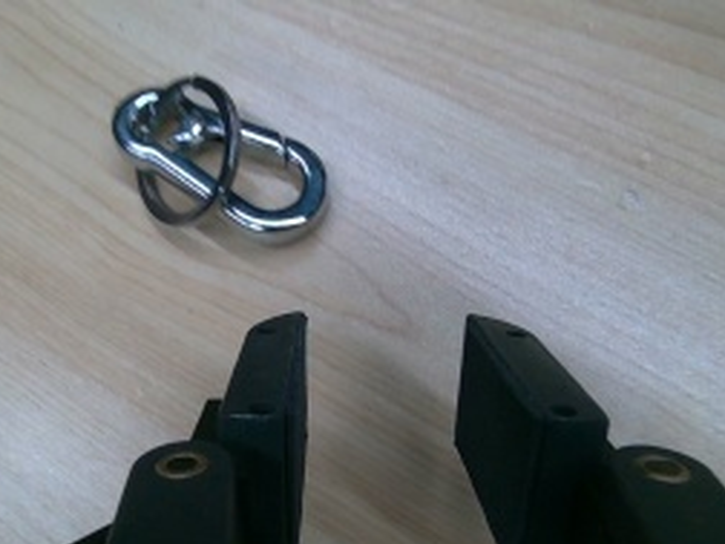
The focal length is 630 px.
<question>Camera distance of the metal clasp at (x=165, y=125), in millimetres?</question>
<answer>135</answer>
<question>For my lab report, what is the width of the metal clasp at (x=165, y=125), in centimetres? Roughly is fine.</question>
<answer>3</answer>
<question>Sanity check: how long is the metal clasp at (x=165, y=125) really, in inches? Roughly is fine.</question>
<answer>2</answer>
